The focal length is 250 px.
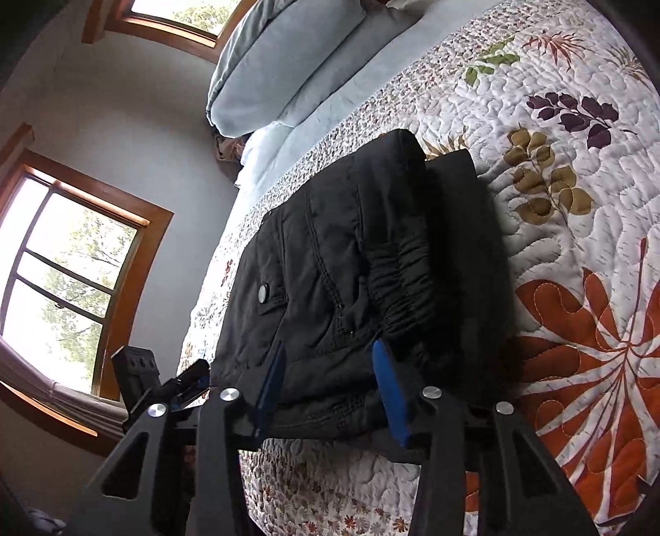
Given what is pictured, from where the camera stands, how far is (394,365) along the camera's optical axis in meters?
0.090

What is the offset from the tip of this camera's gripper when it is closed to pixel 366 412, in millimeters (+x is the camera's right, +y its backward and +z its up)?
(19, 7, -34)

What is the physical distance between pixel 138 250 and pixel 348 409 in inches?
69.43

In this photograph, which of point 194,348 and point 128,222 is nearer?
point 194,348

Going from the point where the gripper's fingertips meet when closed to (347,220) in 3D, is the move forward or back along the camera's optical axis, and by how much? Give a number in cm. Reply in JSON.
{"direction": "forward", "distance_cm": 2.1}

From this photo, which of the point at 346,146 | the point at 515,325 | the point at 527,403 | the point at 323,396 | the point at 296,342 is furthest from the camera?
the point at 346,146

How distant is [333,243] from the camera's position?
0.157 m

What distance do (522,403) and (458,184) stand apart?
5.42 inches

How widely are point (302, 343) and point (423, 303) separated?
0.296ft

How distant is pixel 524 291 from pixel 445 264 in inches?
2.29

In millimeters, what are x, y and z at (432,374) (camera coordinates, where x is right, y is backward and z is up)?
(44, -98, -41)

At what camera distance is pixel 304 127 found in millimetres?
749

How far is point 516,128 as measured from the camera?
140 mm

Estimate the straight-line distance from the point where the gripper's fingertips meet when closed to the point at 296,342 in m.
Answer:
0.049

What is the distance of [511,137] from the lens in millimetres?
143

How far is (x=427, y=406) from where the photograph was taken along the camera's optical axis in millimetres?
68

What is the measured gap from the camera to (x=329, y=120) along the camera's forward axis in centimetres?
59.2

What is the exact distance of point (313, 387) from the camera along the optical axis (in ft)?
0.482

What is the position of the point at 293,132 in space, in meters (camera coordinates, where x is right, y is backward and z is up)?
(-0.138, -0.838, 0.563)

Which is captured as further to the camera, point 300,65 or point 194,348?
point 194,348

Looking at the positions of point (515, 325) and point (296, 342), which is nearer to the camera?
point (515, 325)

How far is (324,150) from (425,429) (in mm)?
587

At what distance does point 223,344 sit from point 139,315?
144.4 centimetres

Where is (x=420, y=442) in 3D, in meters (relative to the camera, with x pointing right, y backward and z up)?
(0.028, -0.062, -0.049)

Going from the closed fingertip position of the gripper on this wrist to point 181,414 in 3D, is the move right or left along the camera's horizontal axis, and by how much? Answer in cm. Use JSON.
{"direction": "left", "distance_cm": 5.3}

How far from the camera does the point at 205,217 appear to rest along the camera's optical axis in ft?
5.563

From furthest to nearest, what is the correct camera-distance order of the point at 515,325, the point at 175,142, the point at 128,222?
the point at 175,142, the point at 128,222, the point at 515,325
